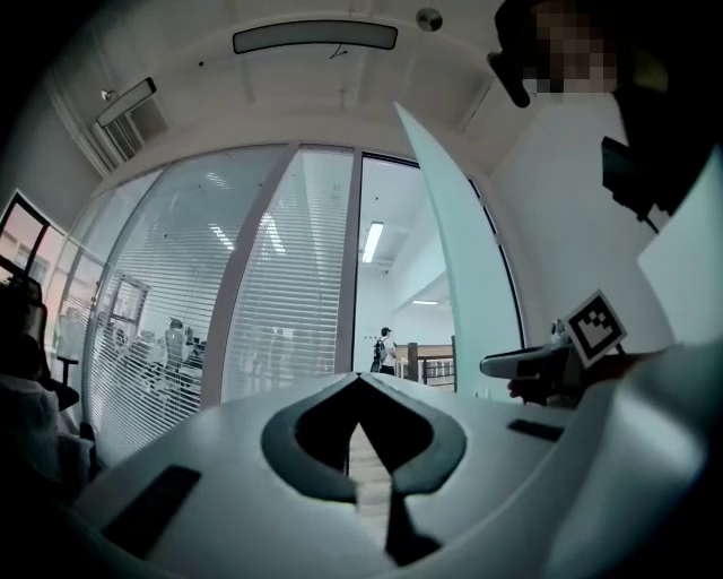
> Camera-to-spot at pixel (235, 158) range?
A. 185 mm
B. 389 mm
C. 817 mm
D. 88 mm
C.
> Camera-to-spot at pixel (201, 273) range?
A. 897 mm
B. 1461 mm
C. 551 mm
C.
> Camera-to-spot at pixel (284, 371) range?
A. 3242 mm
B. 1745 mm
C. 940 mm
D. 506 mm
D.
> Camera-to-spot at pixel (350, 230) range?
A. 1684 mm
B. 716 mm
C. 1098 mm
B.
> Camera-to-spot at pixel (418, 259) range?
A. 3158 mm
B. 782 mm
C. 1571 mm
D. 389 mm
A.
> Camera-to-spot at pixel (277, 366) range?
A. 1006 mm
B. 508 mm
C. 129 mm
D. 256 mm
B.
